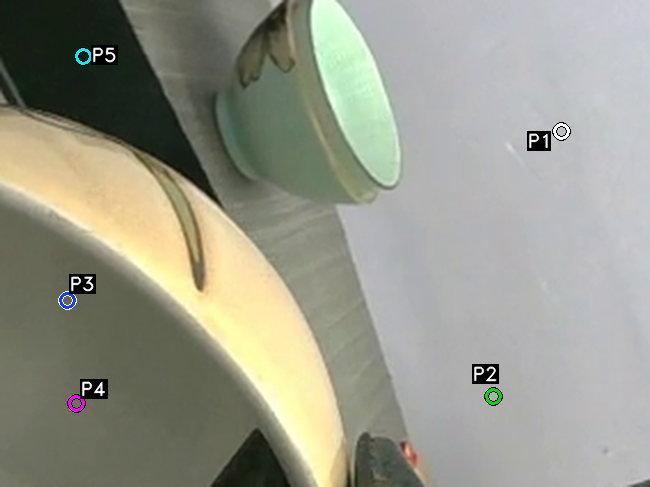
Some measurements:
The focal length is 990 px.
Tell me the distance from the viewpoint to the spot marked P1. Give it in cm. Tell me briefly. The spot marked P1 sits 70.0 cm from the camera.
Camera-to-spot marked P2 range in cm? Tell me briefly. The spot marked P2 sits 73.3 cm from the camera.
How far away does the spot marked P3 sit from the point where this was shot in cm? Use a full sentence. Relative to the camera, the spot marked P3 sits at a depth of 15.6 cm.
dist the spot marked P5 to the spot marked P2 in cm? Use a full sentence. From the spot marked P5 to the spot marked P2 it is 49.8 cm.
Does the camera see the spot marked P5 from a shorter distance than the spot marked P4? no
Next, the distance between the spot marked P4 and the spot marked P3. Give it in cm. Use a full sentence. Measured in 3D, the distance from the spot marked P4 to the spot marked P3 is 1.9 cm.
